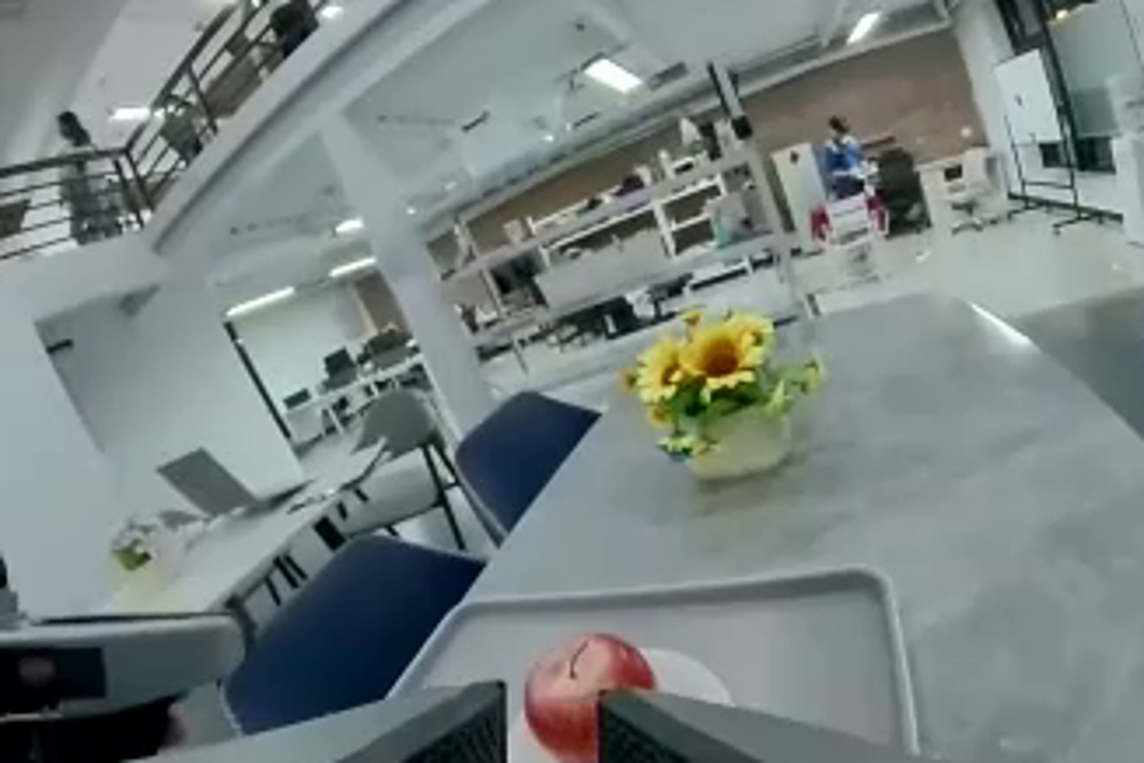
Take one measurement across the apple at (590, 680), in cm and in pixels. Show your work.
Physical span ≈ 7.2 cm
Edge pixels: (546, 743), (621, 637)
Span in the image = √((621 − 546)² + (743 − 637)²) = 130 px
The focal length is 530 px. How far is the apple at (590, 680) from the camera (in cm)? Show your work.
Depth = focal length × physical span ÷ span in the image = 530 × 7.2 ÷ 130 = 29.4 cm
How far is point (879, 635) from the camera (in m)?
0.292
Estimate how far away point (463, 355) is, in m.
3.337
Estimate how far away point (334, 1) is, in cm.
293.5
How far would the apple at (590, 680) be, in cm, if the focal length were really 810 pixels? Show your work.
Depth = focal length × physical span ÷ span in the image = 810 × 7.2 ÷ 130 = 44.9 cm
